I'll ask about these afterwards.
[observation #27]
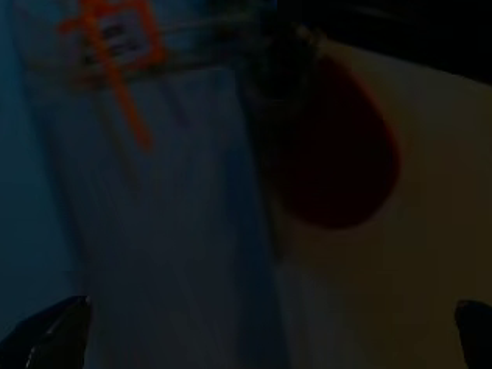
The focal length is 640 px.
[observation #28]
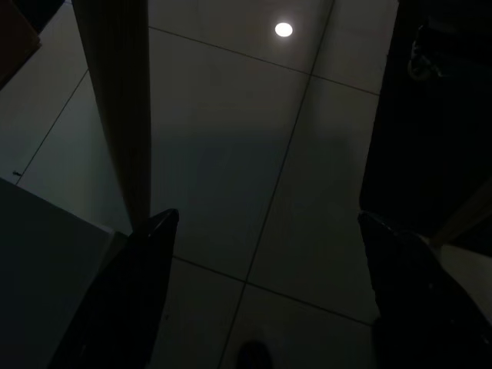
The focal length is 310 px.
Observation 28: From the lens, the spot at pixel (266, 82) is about 86.8 centimetres away.
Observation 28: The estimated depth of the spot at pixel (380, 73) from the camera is 87.7 centimetres.
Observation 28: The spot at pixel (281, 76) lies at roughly 87.4 centimetres from the camera.
